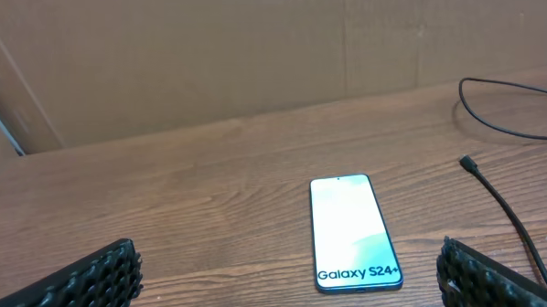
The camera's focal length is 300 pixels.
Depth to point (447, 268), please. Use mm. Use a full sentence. Looking through the camera, point (447, 268) is about 82 millimetres away.
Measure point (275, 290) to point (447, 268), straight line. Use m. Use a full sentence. Point (275, 290) and point (447, 268) sit about 0.216 metres from each other.
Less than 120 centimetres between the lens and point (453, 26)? Yes.
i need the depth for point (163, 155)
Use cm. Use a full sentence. The distance between the lens and point (163, 155) is 53.8 centimetres.
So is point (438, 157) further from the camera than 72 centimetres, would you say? No.
